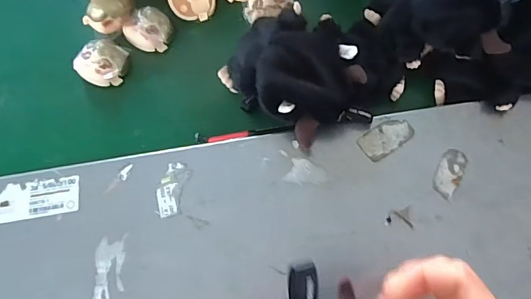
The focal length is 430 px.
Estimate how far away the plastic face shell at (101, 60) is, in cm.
43.4
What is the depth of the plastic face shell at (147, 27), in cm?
44.4
